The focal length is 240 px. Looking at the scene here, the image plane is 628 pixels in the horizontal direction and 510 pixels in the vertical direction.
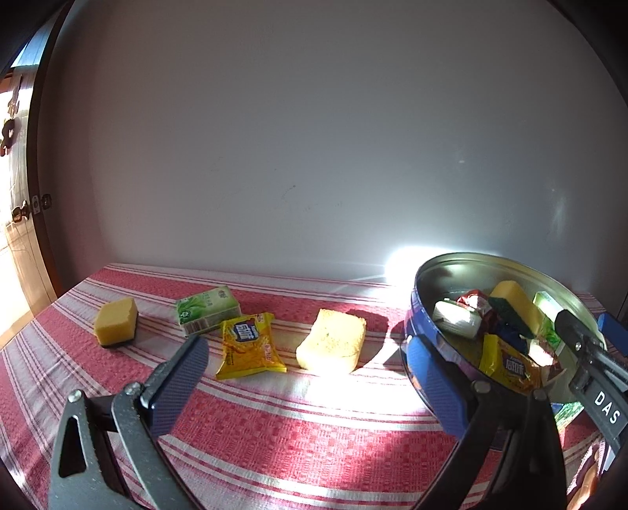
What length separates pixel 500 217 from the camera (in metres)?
0.271

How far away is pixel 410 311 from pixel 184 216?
384 mm

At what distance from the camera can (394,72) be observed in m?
0.223

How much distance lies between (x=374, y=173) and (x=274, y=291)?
0.707 feet

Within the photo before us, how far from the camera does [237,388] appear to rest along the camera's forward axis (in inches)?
7.40

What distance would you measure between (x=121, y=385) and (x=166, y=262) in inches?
12.37

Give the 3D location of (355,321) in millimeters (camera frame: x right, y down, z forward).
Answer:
(50, 55, 239)

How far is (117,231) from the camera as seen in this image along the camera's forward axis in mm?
434

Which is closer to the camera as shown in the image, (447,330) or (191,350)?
(191,350)

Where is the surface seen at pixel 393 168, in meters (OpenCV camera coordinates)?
(0.115, -0.132, 0.288)

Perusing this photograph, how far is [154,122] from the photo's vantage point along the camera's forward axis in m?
0.315

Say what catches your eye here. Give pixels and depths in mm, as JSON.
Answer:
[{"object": "worktop", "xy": [274, 431], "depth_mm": 150}]

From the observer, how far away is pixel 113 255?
46.9cm

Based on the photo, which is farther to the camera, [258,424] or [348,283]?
[348,283]

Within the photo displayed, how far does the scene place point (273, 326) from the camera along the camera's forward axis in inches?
10.61

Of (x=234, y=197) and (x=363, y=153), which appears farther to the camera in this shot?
(x=234, y=197)

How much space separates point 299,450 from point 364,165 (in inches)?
12.66

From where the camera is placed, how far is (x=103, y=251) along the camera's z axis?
474 millimetres
